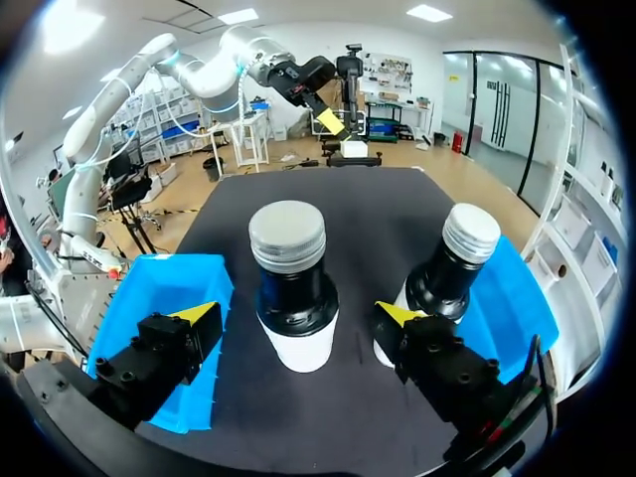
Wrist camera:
> How much more distant from the viewpoint is pixel (425, 137) than pixel (170, 204)?
1187mm
> How much distance separates the camera from pixel (240, 332)?
249mm
> Report the depth value at pixel (300, 271).
104mm
> Which one's further back, pixel (324, 77) or pixel (191, 229)?
Pixel (191, 229)
> Does pixel (223, 78) sit beyond the 200mm mark from the camera? True or false?
True
> Estimate the real-world distance between pixel (425, 137) and pixel (300, 271).
4364mm
